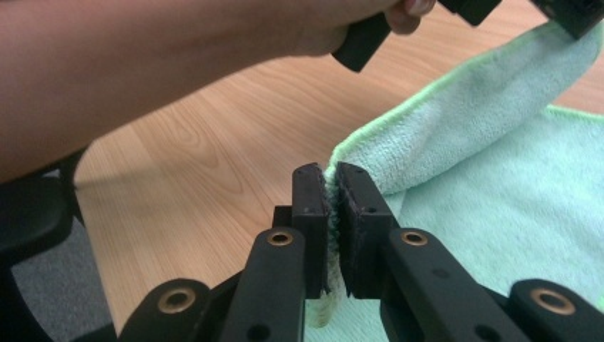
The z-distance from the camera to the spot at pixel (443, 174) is 20.7 cm.
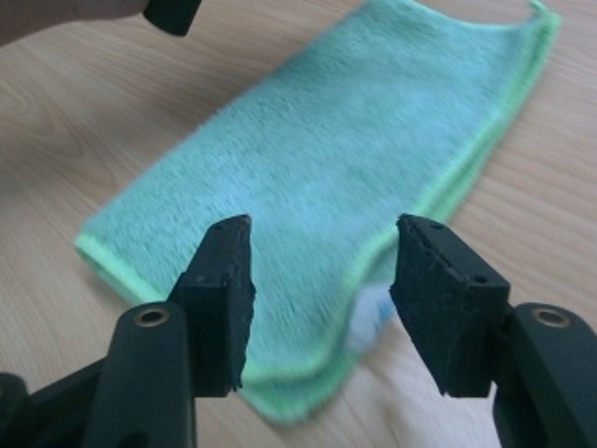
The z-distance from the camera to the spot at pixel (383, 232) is 16.5 cm.
